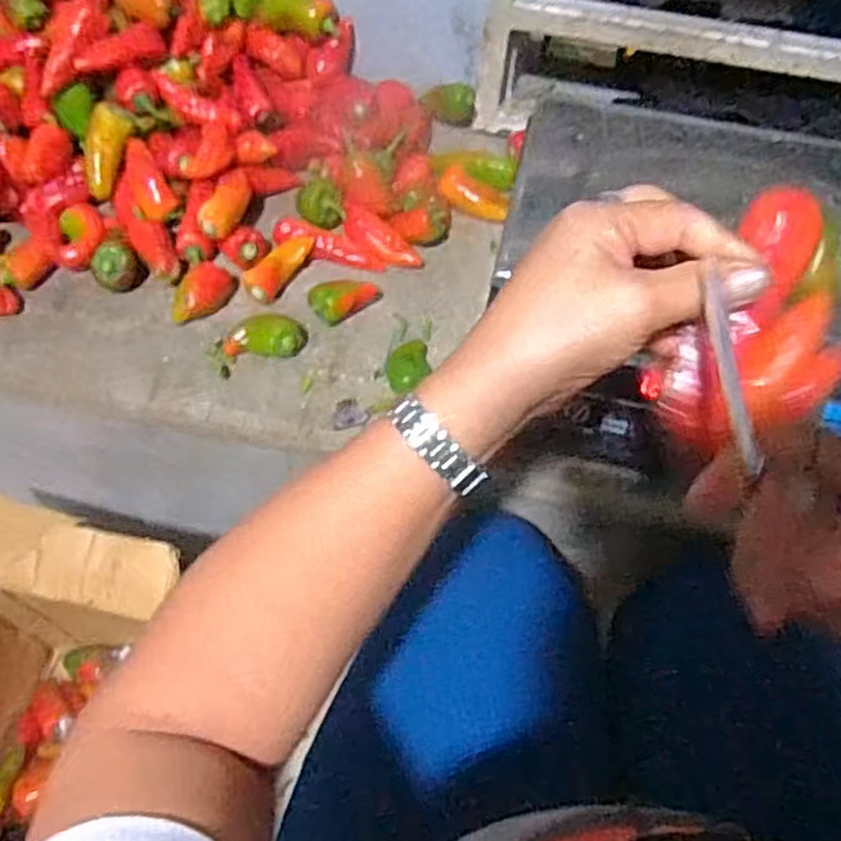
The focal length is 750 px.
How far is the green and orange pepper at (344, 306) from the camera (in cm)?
67.1
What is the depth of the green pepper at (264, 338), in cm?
65.0
